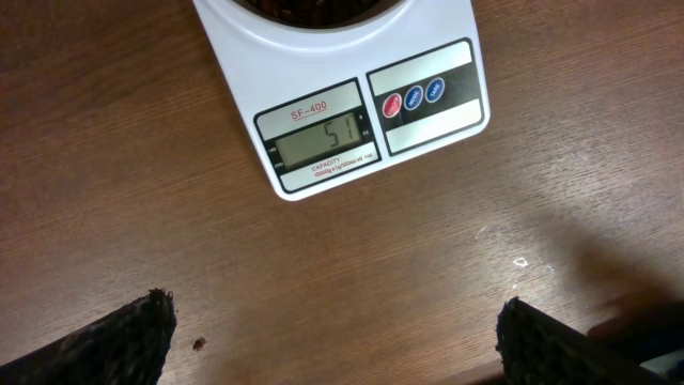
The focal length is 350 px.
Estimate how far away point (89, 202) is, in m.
0.235
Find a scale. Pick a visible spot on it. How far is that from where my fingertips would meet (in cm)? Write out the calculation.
Where the fingertips would meet: pixel (339, 316), depth ≈ 9.5 cm
Scale: pixel (359, 94), depth ≈ 21.4 cm
Forward = object depth - fingertip depth = 21.4 - 9.5 = 11.9 cm
Right of the fingertips ≈ 1.1 cm
Down from the fingertips ≈ -9.5 cm
Distance = sqrt(forward^2 + right^2 + down^2) = sqrt(11.9^2 + 1.1^2 + (-9.5)^2) = 15.3 cm
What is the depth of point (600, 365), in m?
0.063
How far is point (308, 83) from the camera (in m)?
0.208
